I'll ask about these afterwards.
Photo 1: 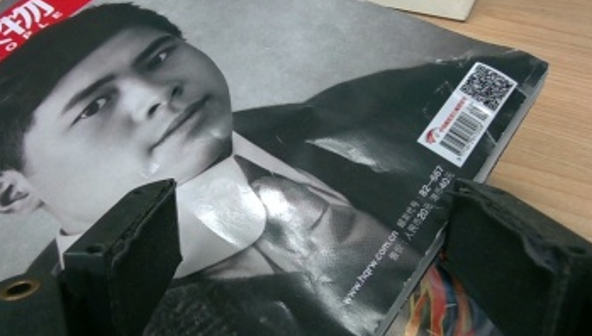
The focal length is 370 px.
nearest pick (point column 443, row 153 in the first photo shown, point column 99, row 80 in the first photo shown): point column 443, row 153 in the first photo shown
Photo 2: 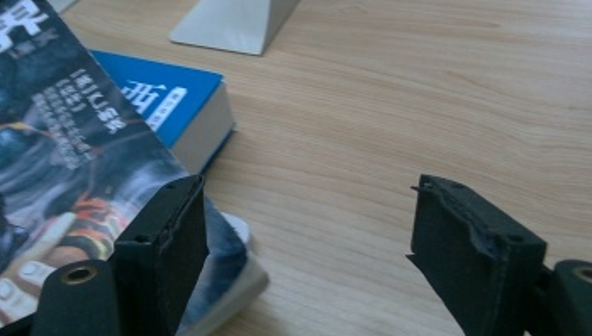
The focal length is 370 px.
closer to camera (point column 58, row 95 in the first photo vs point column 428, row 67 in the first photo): point column 428, row 67 in the first photo
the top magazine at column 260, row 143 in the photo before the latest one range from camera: 4.3 in
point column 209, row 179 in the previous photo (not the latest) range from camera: 4.1 in
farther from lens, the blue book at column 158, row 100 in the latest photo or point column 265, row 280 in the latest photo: the blue book at column 158, row 100 in the latest photo
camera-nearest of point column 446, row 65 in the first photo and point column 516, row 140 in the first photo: point column 446, row 65 in the first photo
